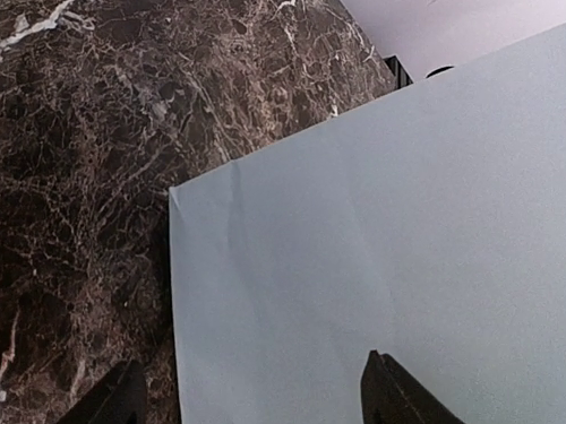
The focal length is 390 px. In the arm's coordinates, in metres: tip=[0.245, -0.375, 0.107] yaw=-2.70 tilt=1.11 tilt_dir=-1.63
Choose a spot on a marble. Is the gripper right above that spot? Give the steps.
Marble: pixel (80, 72)
Where the gripper would land: (108, 366)
Gap right in the image: about -0.041 m
Gap up in the image: about 0.143 m
Image right, in the arm's axes = (cos(yaw), sin(yaw)) = (cos(-2.70), sin(-2.70)) = (-0.904, -0.427)
Image up, in the arm's axes = (-sin(yaw), cos(yaw)) = (0.427, -0.904)
Move = gap right * image right + gap up * image up = -0.041 * (-0.904, -0.427) + 0.143 * (0.427, -0.904) = (0.098, -0.112) m
Goal = tip + move = (0.245, -0.375) + (0.098, -0.112) = (0.343, -0.487) m
Length of the move = sqrt(0.098^2 + (-0.112)^2) = 0.149 m
Lined up (within 0.02 m)? 0.149 >= 0.02, so no
